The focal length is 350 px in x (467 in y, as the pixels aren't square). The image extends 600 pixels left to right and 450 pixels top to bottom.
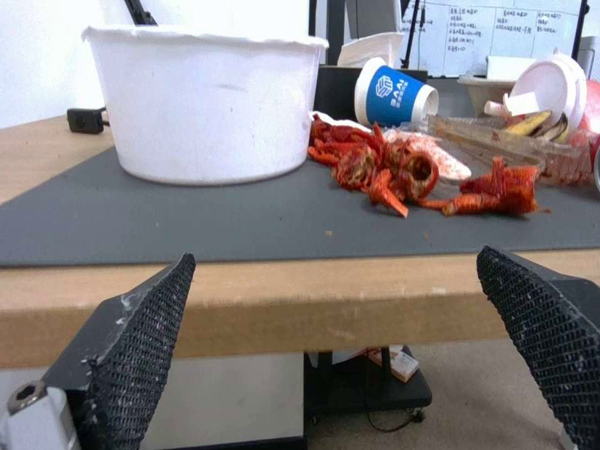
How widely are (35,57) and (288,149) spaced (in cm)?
69.6

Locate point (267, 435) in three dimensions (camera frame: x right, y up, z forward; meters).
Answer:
(-0.098, -0.476, 1.054)

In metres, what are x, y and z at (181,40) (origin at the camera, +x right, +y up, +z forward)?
(-0.074, 0.086, 0.222)

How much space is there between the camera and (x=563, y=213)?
0.753 ft

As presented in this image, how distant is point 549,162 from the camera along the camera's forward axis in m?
0.292

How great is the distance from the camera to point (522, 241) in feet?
0.616

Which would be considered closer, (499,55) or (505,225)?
(505,225)

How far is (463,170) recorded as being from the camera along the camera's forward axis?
0.297 metres

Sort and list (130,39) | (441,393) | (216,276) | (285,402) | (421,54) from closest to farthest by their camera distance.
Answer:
1. (216,276)
2. (130,39)
3. (285,402)
4. (441,393)
5. (421,54)

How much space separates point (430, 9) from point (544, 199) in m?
2.574

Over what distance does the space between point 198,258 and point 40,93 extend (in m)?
0.785

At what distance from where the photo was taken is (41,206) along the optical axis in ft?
0.765

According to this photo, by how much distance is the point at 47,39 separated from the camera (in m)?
0.708

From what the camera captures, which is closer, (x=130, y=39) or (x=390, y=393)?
(x=130, y=39)

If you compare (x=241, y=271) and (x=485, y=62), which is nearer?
(x=241, y=271)

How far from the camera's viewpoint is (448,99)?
287.0cm

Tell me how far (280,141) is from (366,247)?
0.446 ft

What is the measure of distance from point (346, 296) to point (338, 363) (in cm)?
113.7

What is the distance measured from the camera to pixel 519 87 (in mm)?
409

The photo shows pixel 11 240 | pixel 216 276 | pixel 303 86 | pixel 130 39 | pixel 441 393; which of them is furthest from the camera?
pixel 441 393

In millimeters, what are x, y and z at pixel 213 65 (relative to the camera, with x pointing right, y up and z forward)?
(-57, 78, 234)

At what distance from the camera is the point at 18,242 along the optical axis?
18.6 cm

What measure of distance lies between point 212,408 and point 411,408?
620 millimetres
